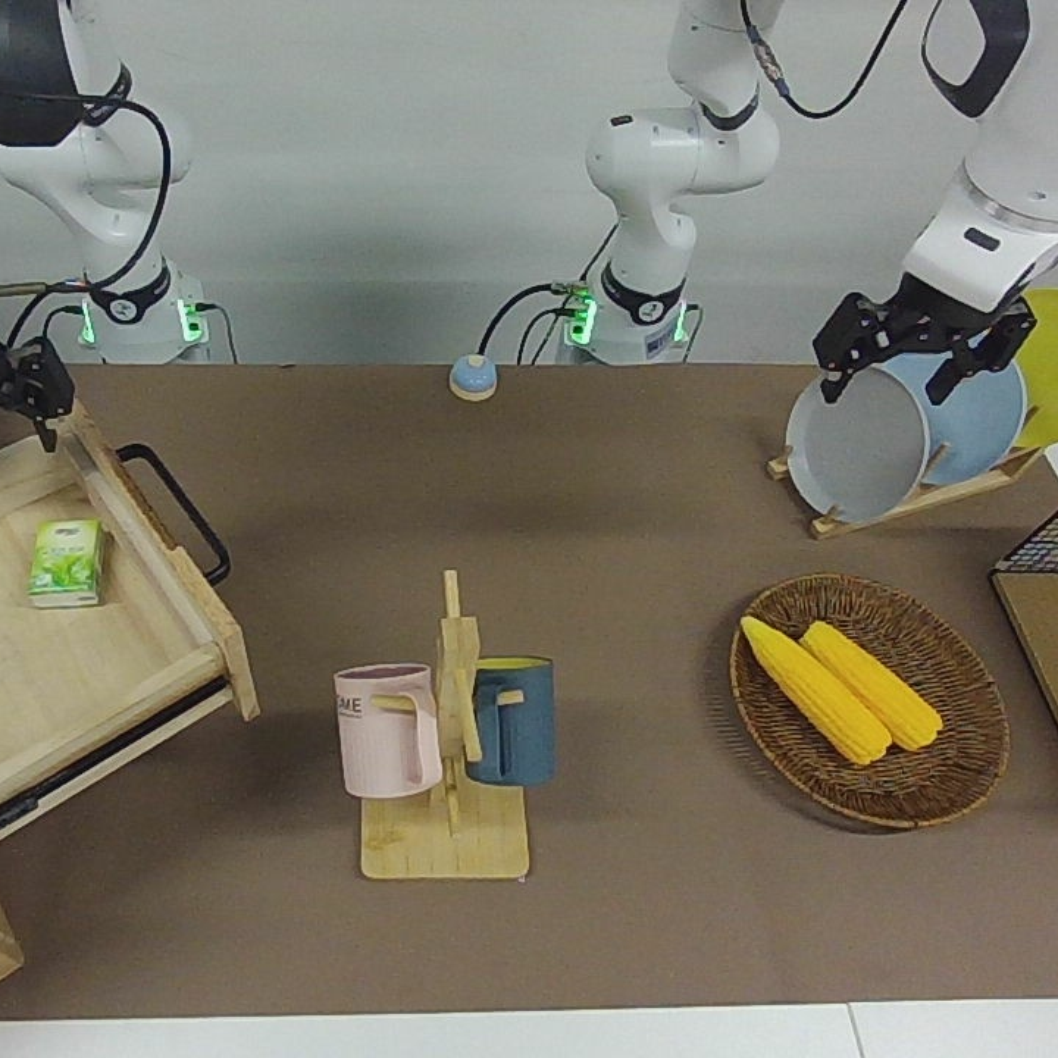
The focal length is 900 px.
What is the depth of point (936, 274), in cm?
58.8
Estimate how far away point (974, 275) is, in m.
0.576
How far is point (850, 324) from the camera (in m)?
0.691
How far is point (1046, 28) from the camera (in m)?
0.530
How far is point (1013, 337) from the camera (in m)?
0.701
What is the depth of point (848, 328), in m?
0.694
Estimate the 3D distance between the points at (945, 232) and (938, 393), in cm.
21.4
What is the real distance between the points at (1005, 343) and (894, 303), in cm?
10.3
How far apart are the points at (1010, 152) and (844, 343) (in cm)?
16.9
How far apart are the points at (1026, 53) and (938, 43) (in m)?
0.074
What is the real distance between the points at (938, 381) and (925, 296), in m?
0.135
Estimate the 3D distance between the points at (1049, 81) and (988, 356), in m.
0.257
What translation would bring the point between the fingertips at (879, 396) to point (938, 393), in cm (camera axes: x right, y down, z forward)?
4.3, -0.1, -1.2
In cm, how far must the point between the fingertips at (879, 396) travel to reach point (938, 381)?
4.6
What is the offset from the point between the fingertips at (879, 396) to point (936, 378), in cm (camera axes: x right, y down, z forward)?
4.4, -1.4, -1.0
